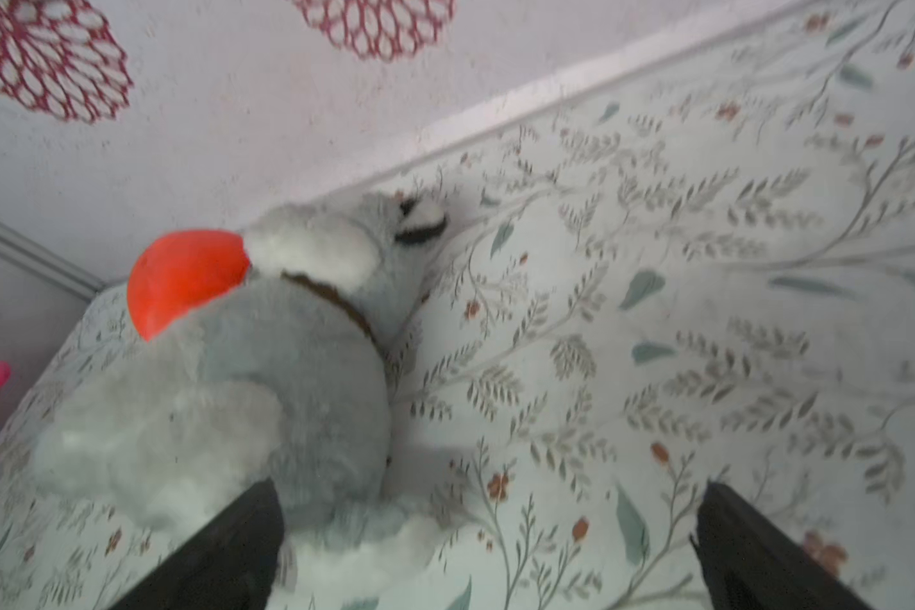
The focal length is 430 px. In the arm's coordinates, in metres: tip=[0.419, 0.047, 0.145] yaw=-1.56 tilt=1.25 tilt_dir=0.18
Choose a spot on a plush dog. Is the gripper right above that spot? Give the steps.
Plush dog: at (254, 394)
Going straight down, the gripper lands at: (631, 598)
Offset right in the picture ~ -0.137 m
Offset up in the picture ~ 0.066 m
Picture right, in the arm's axes = (cos(yaw), sin(yaw)) = (cos(-1.56), sin(-1.56)) = (0.011, -1.000)
Picture up, in the arm's axes = (-sin(yaw), cos(yaw)) = (1.000, 0.011)
Move = offset right * picture right + offset up * picture up = -0.137 * (0.011, -1.000) + 0.066 * (1.000, 0.011) = (0.064, 0.138) m
Goal = tip + move = (0.419, 0.047) + (0.064, 0.138) = (0.483, 0.185) m
Distance to move = sqrt(0.064**2 + 0.138**2) = 0.152 m
Lined up (within 0.02 m)? 0.152 >= 0.02, so no
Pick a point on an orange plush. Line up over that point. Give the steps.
Orange plush: at (193, 263)
Going straight down, the gripper lands at: (631, 598)
Offset right in the picture ~ -0.321 m
Offset up in the picture ~ 0.232 m
Picture right, in the arm's axes = (cos(yaw), sin(yaw)) = (cos(-1.56), sin(-1.56)) = (0.011, -1.000)
Picture up, in the arm's axes = (-sin(yaw), cos(yaw)) = (1.000, 0.011)
Move = offset right * picture right + offset up * picture up = -0.321 * (0.011, -1.000) + 0.232 * (1.000, 0.011) = (0.228, 0.324) m
Goal = tip + move = (0.419, 0.047) + (0.228, 0.324) = (0.647, 0.371) m
Distance to move = sqrt(0.228**2 + 0.324**2) = 0.396 m
Lined up before the move (within 0.02 m)? 0.396 >= 0.02, so no
